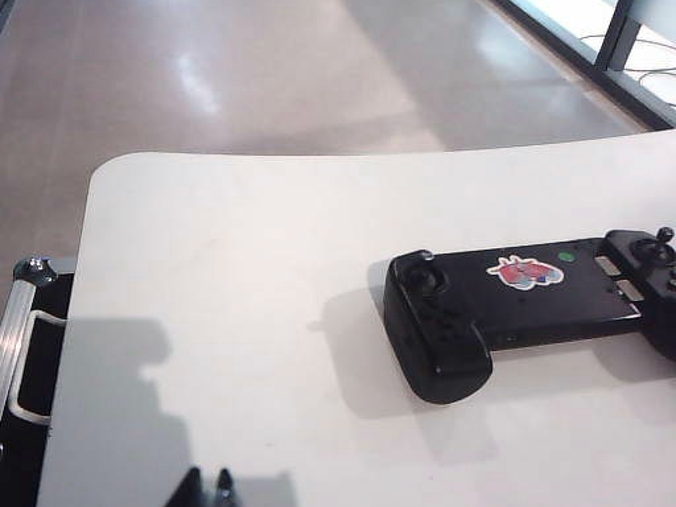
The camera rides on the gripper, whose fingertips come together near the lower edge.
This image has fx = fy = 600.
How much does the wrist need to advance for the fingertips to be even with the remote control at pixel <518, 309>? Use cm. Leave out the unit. 26.6
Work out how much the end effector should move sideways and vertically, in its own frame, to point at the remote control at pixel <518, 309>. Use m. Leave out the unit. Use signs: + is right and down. (0.174, 0.147)
